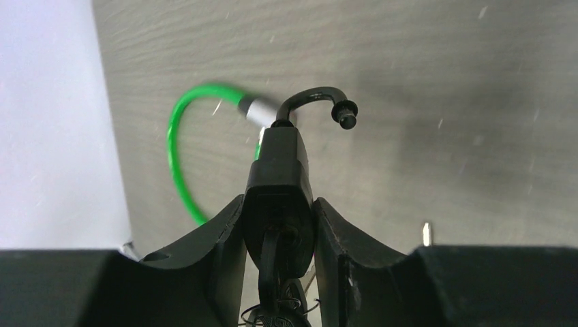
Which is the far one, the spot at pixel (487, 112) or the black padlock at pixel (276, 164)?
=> The spot at pixel (487, 112) is more distant.
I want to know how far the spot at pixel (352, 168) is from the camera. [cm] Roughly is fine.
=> Looks like 22cm.
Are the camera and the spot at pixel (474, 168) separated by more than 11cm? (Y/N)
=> Y
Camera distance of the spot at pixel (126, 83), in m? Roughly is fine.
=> 0.52m from the camera.
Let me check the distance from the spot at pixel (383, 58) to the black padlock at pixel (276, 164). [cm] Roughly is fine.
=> Just about 12cm.
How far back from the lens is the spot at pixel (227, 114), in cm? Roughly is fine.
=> Around 32cm.
